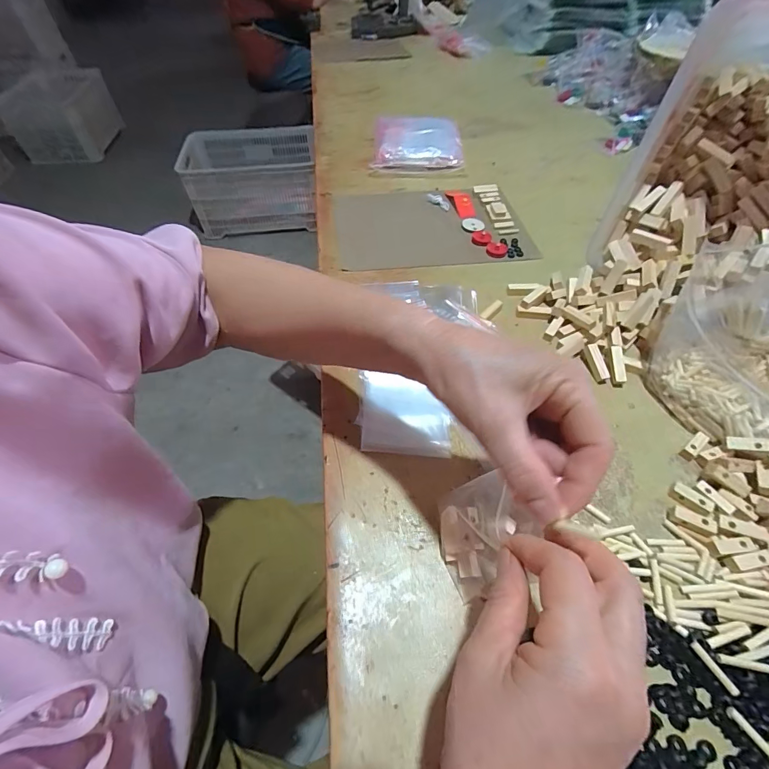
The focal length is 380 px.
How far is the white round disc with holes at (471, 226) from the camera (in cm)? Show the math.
Edge pixels: (461, 226), (484, 224)
True size: about 3.6 cm
Size in the image = sqrt((484 - 461)^2 + (226 - 224)^2) = 23 px
Depth = focal length * true size / size in the image = 380 * 3.6 / 23 = 59.5 cm
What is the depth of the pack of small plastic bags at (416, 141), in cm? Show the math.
Edge pixels: (374, 145), (462, 145)
True size: about 17.6 cm
Size in the image = 462 - 374 = 88 px
Depth = focal length * true size / size in the image = 380 * 17.6 / 88 = 76.0 cm
